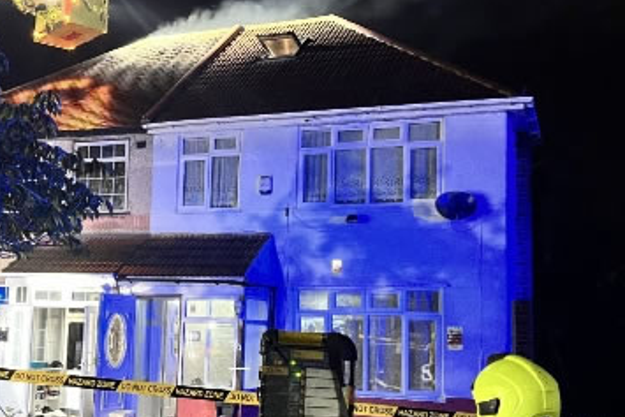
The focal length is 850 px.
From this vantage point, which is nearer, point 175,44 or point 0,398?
point 0,398

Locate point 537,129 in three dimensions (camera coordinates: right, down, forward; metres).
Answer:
(3.98, -1.40, 15.50)

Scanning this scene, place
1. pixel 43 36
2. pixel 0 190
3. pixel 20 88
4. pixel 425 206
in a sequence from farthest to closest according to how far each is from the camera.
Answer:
pixel 43 36, pixel 20 88, pixel 425 206, pixel 0 190

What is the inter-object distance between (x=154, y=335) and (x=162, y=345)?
335 mm

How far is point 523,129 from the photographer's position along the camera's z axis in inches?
598

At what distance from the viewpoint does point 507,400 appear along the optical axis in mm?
3034

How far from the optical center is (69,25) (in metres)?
21.3

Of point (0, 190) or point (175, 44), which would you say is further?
point (175, 44)

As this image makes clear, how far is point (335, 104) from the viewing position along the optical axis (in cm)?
1447

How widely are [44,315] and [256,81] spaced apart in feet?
19.3

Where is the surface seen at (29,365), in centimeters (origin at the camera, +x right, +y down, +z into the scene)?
(-507, 281, 1471)

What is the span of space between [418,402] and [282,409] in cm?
983

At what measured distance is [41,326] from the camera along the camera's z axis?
15245 mm

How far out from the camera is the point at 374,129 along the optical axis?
14.3m

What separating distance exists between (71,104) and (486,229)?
28.9 ft

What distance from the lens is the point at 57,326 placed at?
15317 mm

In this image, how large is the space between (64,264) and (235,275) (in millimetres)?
3494

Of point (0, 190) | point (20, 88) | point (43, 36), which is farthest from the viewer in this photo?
point (43, 36)

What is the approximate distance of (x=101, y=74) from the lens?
1811 cm

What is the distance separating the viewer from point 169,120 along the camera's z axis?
15258 millimetres

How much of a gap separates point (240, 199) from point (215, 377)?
3135 millimetres

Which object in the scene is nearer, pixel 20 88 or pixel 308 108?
pixel 308 108

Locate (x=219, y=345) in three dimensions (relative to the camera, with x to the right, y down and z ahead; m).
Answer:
(-1.59, 2.34, 14.30)
